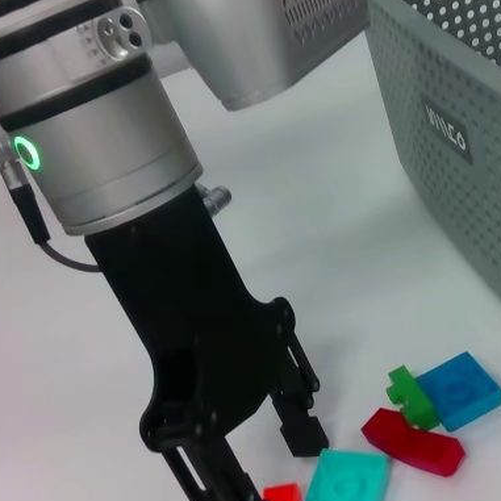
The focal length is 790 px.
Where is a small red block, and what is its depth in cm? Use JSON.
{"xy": [284, 499], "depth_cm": 35.0}
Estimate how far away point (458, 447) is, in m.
0.352
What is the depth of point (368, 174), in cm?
56.1
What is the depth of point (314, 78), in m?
0.703
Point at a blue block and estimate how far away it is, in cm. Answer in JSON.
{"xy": [462, 391], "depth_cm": 37.6}
